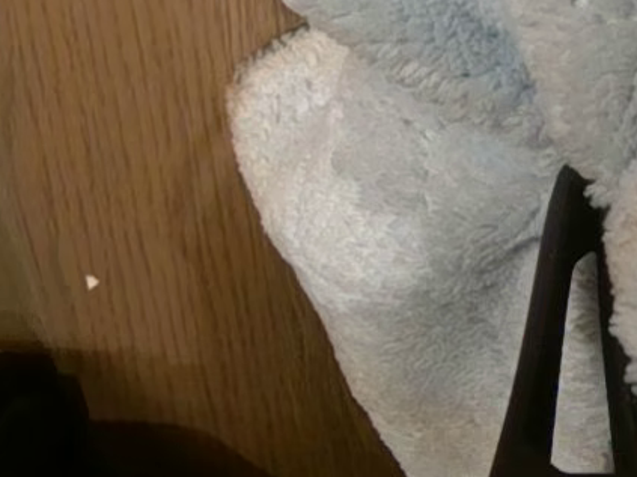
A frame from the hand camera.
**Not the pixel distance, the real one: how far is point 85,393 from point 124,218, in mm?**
116 mm.

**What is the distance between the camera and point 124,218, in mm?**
520 mm.

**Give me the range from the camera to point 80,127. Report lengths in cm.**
50.4 cm.

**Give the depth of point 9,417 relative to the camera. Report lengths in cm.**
51.7 cm.

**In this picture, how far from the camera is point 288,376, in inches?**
21.0 in.

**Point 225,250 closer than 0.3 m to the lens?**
No.

